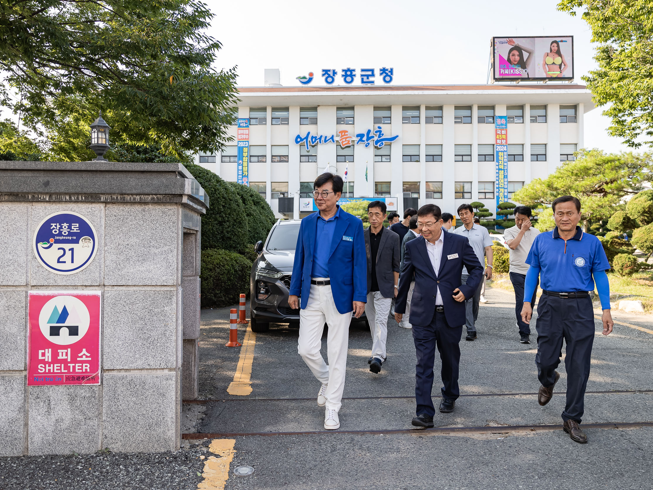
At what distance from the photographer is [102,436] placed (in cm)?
350

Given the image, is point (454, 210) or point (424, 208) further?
point (454, 210)

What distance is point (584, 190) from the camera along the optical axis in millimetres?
17803

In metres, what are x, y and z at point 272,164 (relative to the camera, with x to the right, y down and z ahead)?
(-4.44, -6.61, 43.54)

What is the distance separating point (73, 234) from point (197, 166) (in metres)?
9.57

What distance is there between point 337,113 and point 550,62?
18.0m

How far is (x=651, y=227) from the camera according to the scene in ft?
45.7

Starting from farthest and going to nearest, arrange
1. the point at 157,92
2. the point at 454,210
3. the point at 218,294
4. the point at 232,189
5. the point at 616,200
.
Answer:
the point at 454,210, the point at 616,200, the point at 232,189, the point at 218,294, the point at 157,92

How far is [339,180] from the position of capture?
4.24m

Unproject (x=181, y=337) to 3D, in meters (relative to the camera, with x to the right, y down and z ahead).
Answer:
(-1.02, 0.65, 3.70)

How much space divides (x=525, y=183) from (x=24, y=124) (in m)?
37.9

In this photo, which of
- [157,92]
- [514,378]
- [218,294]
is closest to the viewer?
[514,378]

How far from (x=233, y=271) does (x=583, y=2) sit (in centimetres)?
937

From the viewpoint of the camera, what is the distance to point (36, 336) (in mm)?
3445

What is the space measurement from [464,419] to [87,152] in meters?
11.8

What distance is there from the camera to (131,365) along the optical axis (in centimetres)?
352

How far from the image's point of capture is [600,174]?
17467 millimetres

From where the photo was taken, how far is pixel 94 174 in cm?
348

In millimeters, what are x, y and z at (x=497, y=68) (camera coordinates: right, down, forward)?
(13958, -14404, 43600)

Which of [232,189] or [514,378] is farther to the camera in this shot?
[232,189]

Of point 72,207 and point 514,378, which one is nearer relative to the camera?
point 72,207

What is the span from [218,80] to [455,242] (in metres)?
6.51

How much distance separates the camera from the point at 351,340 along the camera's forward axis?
7713 millimetres
